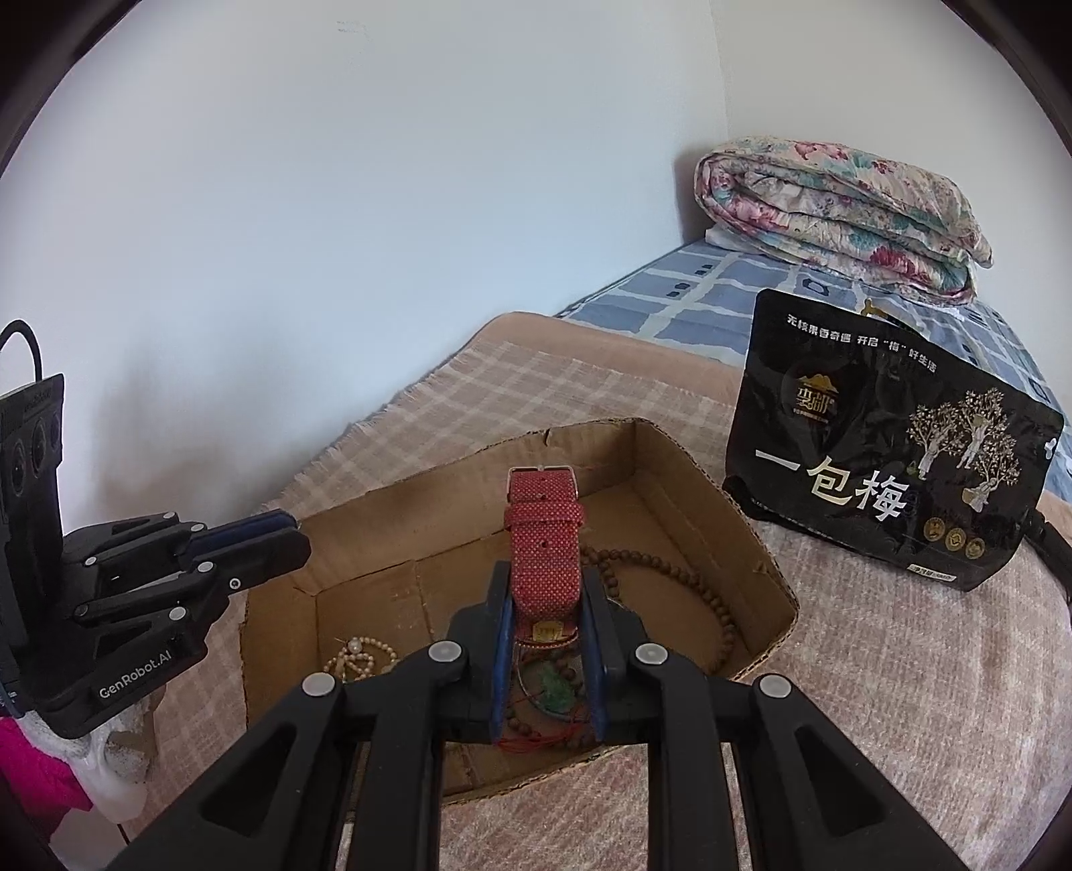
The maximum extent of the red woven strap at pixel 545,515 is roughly 5.0 cm.
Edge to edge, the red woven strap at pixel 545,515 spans 1.8 cm.
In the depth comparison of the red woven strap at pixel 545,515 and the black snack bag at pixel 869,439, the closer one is the red woven strap.
